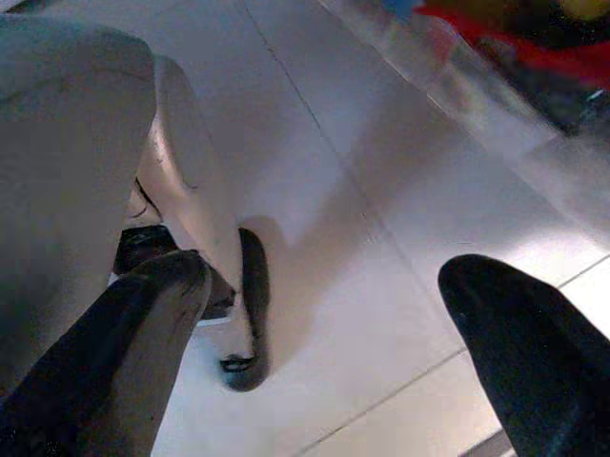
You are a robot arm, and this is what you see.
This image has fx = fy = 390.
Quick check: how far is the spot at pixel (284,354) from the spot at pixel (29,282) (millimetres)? approximately 456mm
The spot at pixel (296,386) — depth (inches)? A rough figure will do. approximately 20in
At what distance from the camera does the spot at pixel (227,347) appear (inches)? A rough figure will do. approximately 18in
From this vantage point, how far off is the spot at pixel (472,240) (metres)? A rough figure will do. approximately 0.54m
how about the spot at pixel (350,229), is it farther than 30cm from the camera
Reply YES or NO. YES
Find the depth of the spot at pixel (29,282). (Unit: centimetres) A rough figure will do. approximately 8cm
